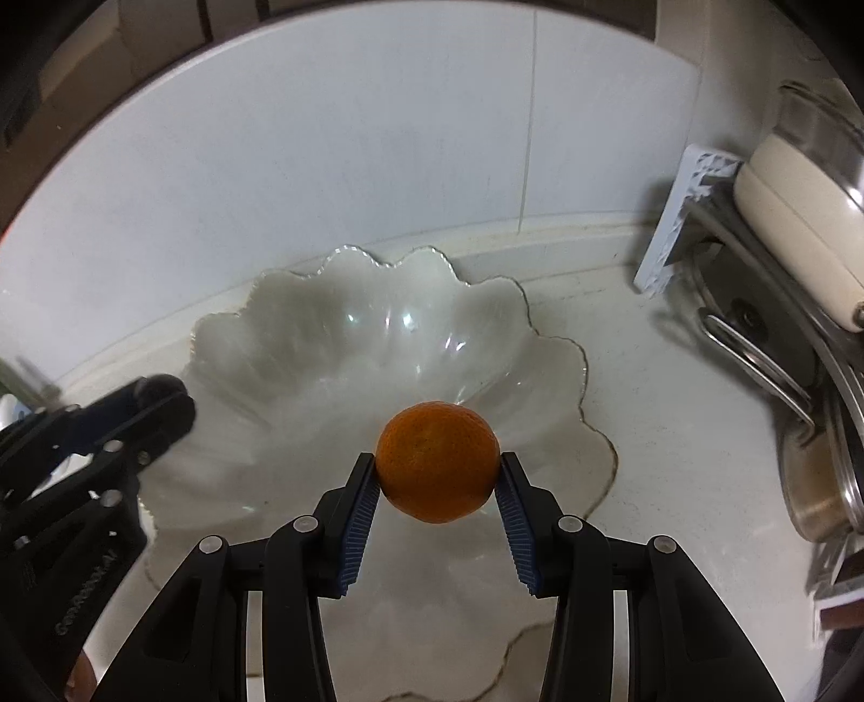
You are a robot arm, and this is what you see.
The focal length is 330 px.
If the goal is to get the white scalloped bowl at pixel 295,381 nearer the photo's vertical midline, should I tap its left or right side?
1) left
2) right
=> 1) left
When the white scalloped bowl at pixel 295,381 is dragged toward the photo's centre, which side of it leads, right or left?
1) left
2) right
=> 2) right
